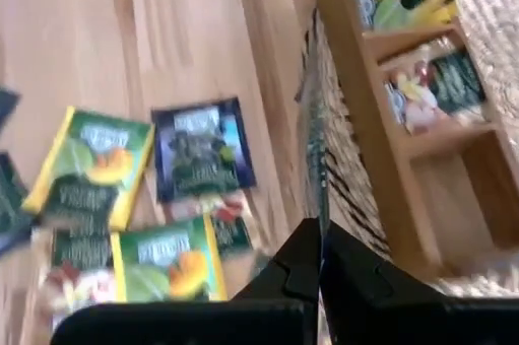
1. What does the dark sachet at [204, 165] measure across?
(A) 2.2cm (B) 6.3cm (C) 3.7cm
B
2. I want to know how far the dark sachet at [204, 165] is from the camera.
(A) 107.8cm (B) 37.8cm (C) 22.4cm (D) 63.8cm
C
